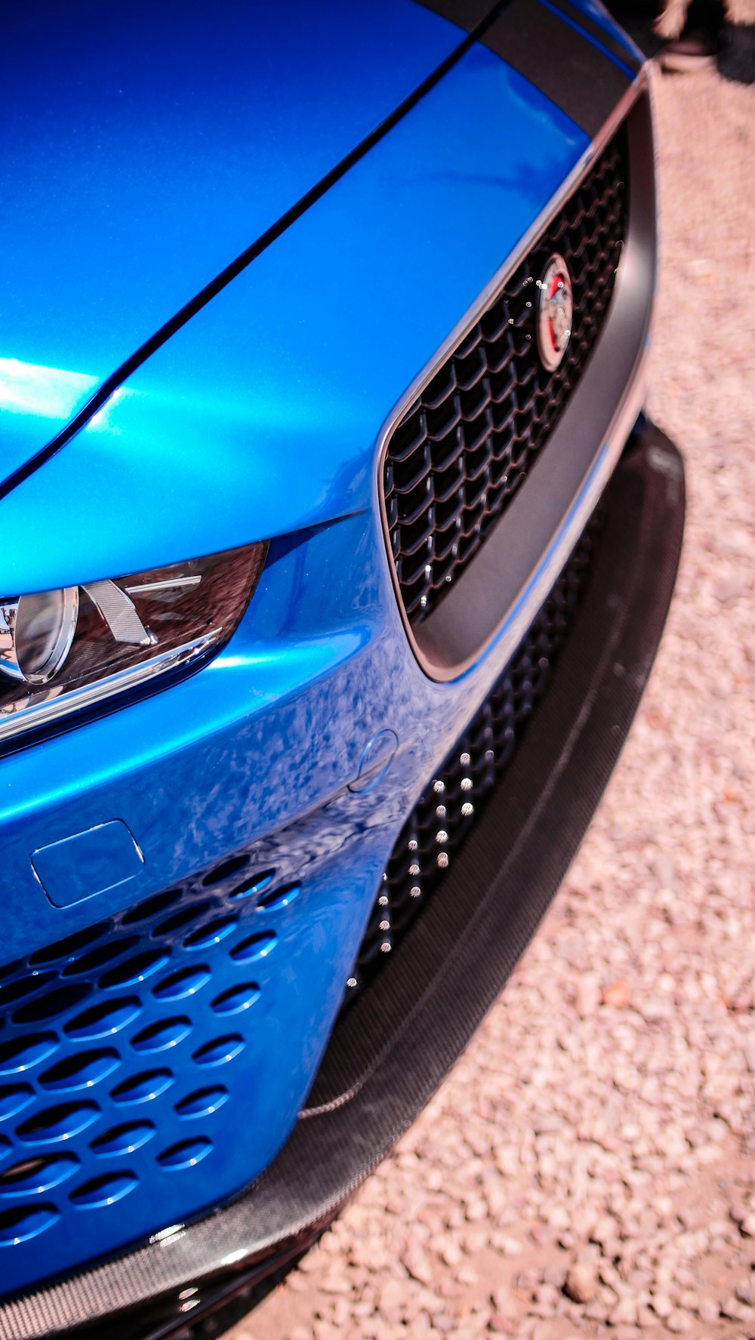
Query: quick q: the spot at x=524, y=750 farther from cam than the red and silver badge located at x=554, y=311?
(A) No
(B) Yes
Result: (B)
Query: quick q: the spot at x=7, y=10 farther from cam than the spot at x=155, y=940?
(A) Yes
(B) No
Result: (A)
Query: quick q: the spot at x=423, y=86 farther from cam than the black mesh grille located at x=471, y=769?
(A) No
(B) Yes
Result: (A)
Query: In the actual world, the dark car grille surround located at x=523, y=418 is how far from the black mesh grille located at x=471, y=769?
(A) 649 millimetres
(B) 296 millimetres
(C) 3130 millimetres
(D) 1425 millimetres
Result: (B)
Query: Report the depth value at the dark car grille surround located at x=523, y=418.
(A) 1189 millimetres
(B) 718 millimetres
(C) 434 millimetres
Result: (A)
